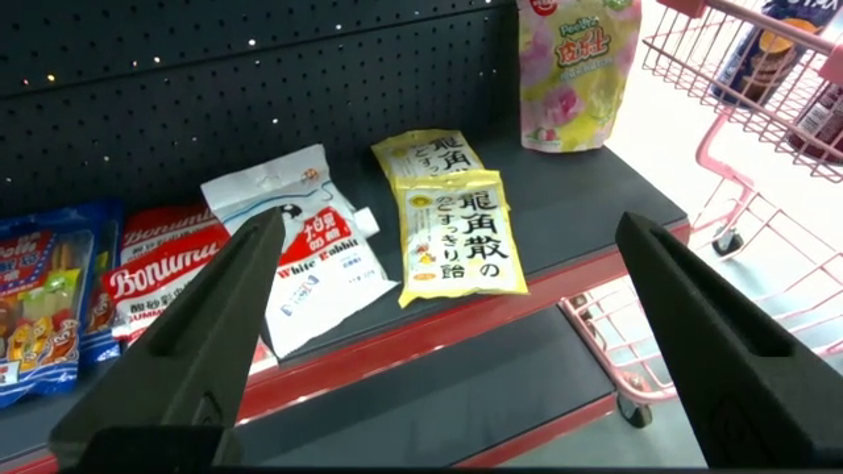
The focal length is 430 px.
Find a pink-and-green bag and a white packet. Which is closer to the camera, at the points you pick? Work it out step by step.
Pink-and-green bag: at (573, 66), depth ≈ 55.6 cm
White packet: at (310, 250), depth ≈ 44.6 cm
Depths: 44.6 < 55.6
Answer: white packet
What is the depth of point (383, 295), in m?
0.445
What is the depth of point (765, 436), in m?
0.072
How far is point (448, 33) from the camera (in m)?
0.548
